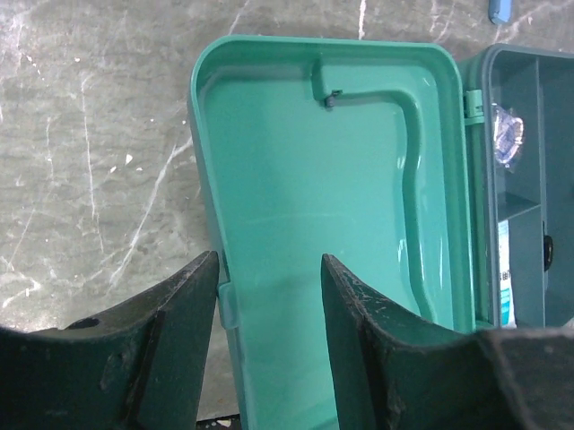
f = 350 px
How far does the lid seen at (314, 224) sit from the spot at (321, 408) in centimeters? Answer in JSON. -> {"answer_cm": 9}
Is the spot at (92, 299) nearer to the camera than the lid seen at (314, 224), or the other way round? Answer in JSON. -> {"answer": "lid seen at (314, 224)"}
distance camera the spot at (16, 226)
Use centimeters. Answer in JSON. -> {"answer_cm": 23}
